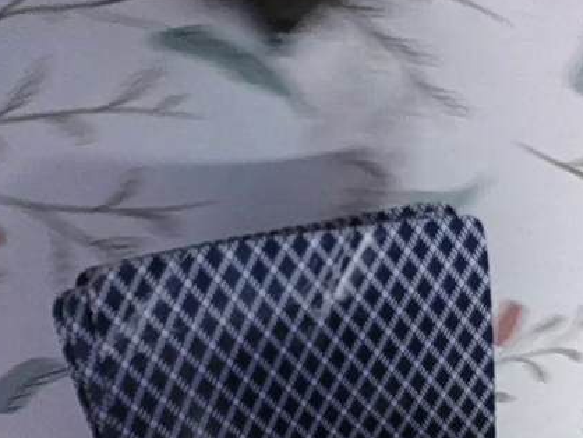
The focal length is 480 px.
* **the point at (500, 148) z-depth:** 94 mm
* **camera-nearest of the point at (28, 127) and the point at (307, 335):** The point at (307, 335)
* **viewer distance to the point at (293, 385):** 64 mm
* **viewer distance to the point at (430, 253):** 67 mm
